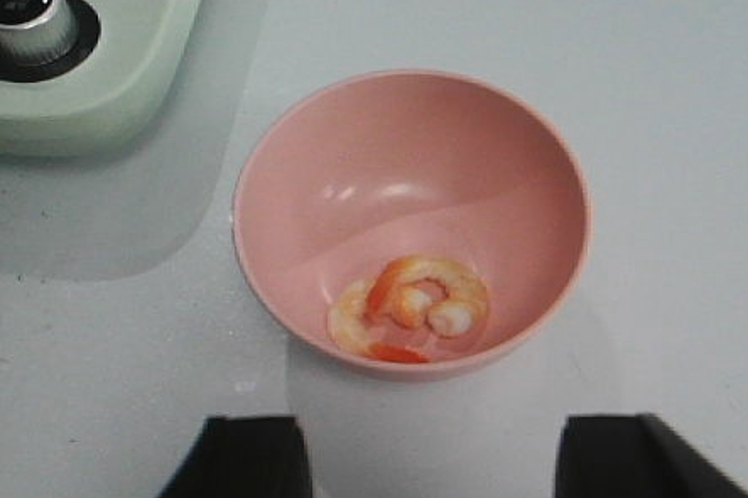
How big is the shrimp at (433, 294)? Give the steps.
Real size ≈ 4.7 cm
Opposite edges: (377, 278), (489, 310)
Size in the image = √((489 − 377)² + (310 − 278)²) = 116 px
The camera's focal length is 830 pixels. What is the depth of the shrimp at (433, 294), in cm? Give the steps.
Depth = focal length × real size ÷ size in the image = 830 × 4.7 ÷ 116 = 33.6 cm
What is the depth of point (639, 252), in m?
0.370
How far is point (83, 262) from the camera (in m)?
0.364
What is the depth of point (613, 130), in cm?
40.5
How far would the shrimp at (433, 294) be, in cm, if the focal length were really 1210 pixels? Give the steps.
Depth = focal length × real size ÷ size in the image = 1210 × 4.7 ÷ 116 = 49.0 cm
